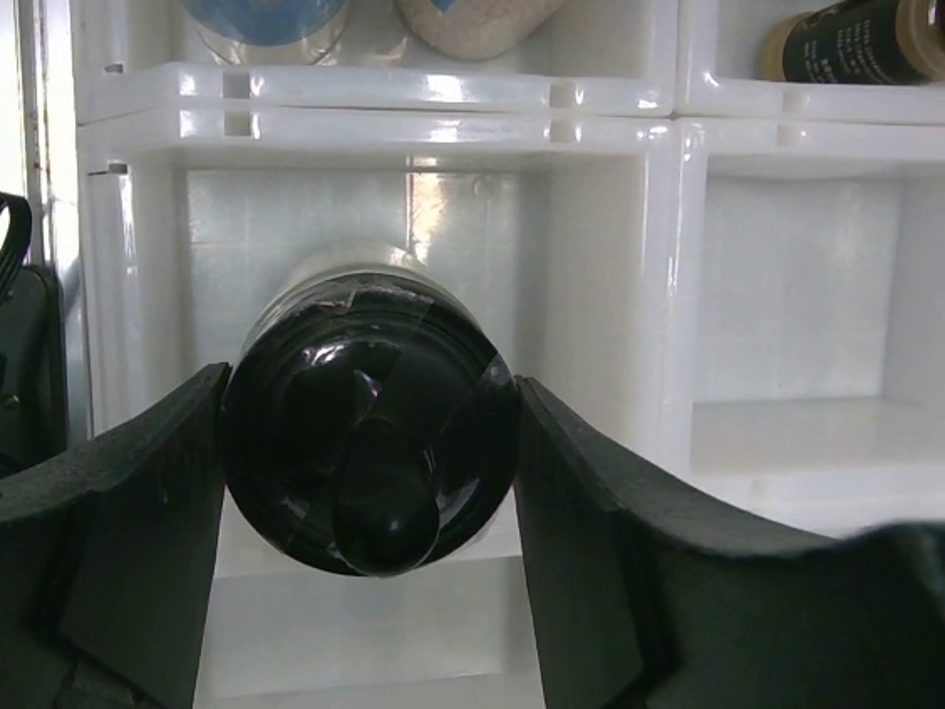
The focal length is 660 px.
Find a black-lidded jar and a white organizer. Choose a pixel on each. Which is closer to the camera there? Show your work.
Black-lidded jar: at (372, 406), depth ≈ 12.0 cm
White organizer: at (604, 56), depth ≈ 20.3 cm
Depths: 12.0 < 20.3
Answer: black-lidded jar
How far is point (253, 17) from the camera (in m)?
0.175
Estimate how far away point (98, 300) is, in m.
0.210
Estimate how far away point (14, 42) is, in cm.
23.2
